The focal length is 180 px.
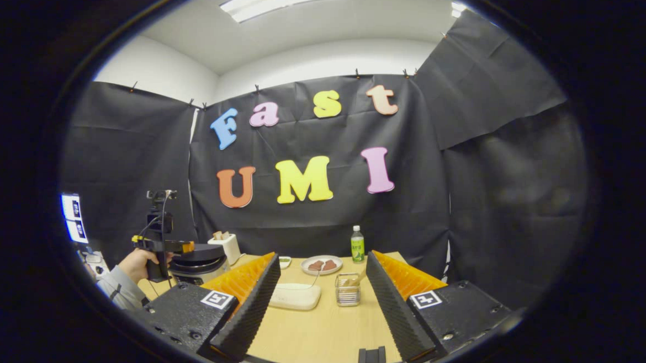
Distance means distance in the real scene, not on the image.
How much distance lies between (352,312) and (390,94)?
4.762ft

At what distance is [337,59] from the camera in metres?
1.500

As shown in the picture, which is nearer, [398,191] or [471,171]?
[471,171]

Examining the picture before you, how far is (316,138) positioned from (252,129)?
495 millimetres

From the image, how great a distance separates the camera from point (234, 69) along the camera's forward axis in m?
1.811

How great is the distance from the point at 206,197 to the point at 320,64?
5.982 feet

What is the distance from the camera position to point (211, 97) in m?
1.783

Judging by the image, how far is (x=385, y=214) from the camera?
994 millimetres

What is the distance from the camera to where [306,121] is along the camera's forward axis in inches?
45.99

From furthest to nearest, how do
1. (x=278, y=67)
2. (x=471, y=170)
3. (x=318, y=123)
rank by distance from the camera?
(x=278, y=67)
(x=318, y=123)
(x=471, y=170)

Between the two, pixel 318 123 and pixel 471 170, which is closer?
pixel 471 170

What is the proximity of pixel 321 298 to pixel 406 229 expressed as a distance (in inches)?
28.53

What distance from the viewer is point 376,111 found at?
1107 millimetres

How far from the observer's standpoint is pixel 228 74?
1.792 metres

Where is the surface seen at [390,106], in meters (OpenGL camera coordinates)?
(0.479, 0.610, -1.092)

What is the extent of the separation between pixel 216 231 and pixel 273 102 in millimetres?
1190

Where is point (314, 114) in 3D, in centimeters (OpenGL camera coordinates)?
(-5.6, 54.5, -117.7)

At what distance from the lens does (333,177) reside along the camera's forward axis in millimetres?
1077

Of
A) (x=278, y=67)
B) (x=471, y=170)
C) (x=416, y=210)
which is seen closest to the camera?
(x=471, y=170)

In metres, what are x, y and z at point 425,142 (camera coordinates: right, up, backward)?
(0.675, 0.298, -0.990)

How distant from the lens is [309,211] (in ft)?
3.467

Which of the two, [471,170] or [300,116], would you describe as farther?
[300,116]

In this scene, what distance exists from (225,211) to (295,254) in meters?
0.591
